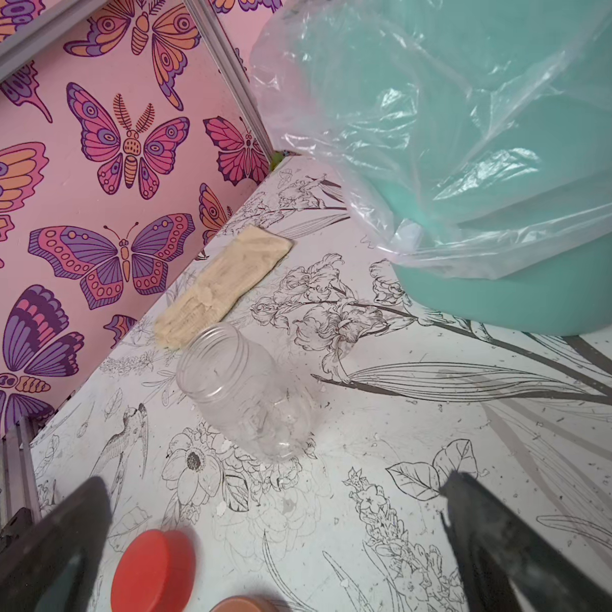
| the lid located at 157,566 gripper-relative location | Left 10.3 cm; down 23.3 cm; forward 10.5 cm. |
| fingertip distance (the jar located at 252,398) | 17.2 cm. |
